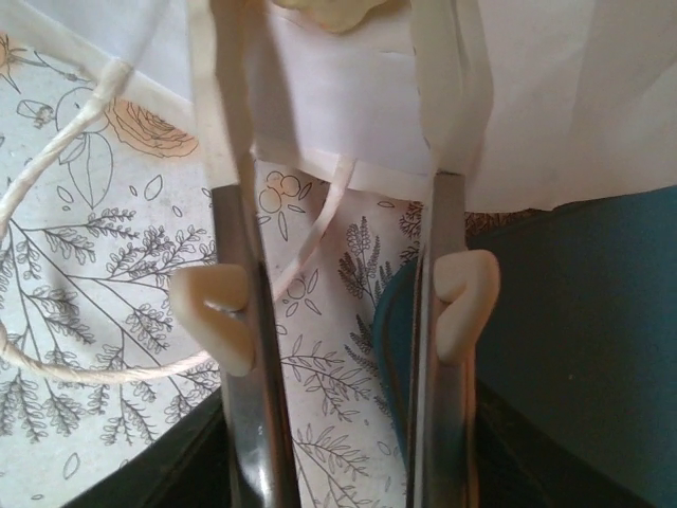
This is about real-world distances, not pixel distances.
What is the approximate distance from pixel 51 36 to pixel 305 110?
0.082 meters

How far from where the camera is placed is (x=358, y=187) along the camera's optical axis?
157 millimetres

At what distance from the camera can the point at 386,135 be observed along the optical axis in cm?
14.9

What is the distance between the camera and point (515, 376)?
0.645ft

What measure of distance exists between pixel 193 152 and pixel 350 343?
0.098 metres

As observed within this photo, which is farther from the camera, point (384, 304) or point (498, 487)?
point (384, 304)

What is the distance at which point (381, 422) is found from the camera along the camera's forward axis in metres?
0.183

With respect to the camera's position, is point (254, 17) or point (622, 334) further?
point (622, 334)

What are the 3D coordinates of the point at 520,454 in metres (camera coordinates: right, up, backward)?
(0.029, -0.031, -0.064)

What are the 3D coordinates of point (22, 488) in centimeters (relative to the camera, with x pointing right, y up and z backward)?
(-11.3, -8.2, -14.5)

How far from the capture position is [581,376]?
209 mm

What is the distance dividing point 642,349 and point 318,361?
0.586ft

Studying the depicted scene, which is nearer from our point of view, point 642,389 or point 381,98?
point 381,98

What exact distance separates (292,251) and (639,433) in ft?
0.716

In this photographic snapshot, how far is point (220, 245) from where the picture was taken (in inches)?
3.39

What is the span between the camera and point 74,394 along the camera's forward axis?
0.482 feet

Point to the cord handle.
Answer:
[73,375]

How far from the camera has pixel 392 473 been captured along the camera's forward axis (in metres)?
0.188
